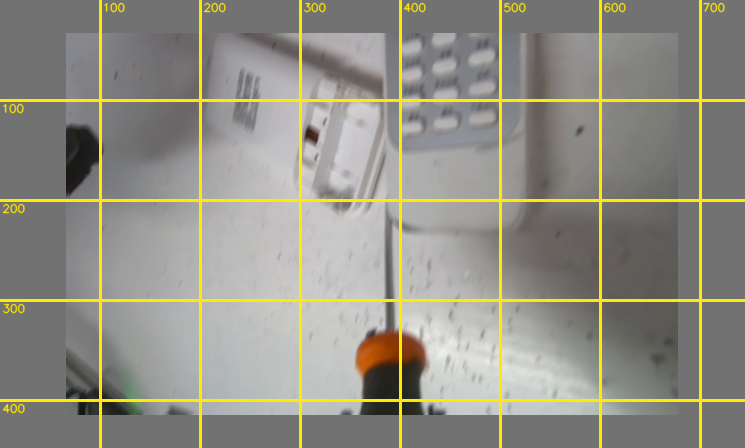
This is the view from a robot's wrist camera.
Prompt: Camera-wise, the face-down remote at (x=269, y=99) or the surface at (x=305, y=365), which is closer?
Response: the face-down remote at (x=269, y=99)

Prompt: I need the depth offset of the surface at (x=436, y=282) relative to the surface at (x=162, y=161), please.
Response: -0.144 meters

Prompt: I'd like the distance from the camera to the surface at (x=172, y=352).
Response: 0.315 meters

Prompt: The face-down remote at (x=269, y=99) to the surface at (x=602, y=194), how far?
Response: 0.150 meters

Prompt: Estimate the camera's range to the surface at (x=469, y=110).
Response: 0.120 meters

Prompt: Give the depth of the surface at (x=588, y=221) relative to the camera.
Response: 0.114 meters

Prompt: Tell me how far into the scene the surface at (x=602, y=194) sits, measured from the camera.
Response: 0.111 meters

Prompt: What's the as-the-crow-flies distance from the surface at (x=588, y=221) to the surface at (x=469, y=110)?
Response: 0.052 meters

